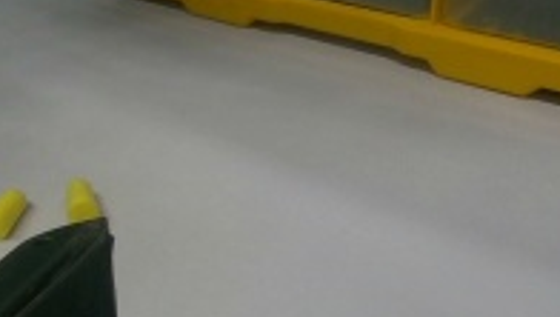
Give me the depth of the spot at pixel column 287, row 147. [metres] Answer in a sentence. The scene depth at the spot at pixel column 287, row 147 is 0.303 metres.
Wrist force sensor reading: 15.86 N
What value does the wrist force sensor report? The wrist force sensor reports 15.86 N.
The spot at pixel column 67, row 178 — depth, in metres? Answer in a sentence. The depth of the spot at pixel column 67, row 178 is 0.291 metres.
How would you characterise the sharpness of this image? Soft and somewhat blurry.
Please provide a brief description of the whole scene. A pale, mostly empty surface fills most of the view, with part of a yellow-framed object with translucent grey panels along the top right. Two small, rounded yellow objects are at the left, next to a dark, pointed shape in the lower left corner.
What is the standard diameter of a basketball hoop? A standard basketball hoop has an inside diameter of 18 inches, or about 46 centimetres.
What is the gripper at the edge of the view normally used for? It is normally used for grasping and moving objects.
